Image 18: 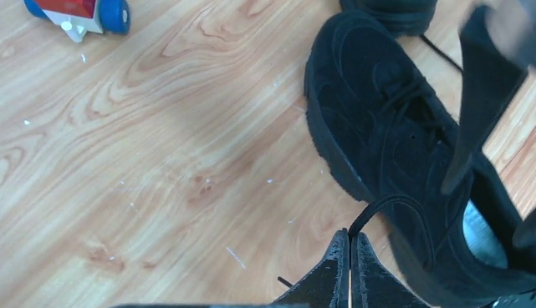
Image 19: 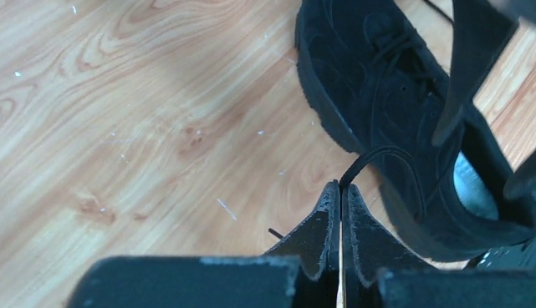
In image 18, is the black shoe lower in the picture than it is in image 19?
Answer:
Yes.
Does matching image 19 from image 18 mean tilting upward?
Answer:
No.
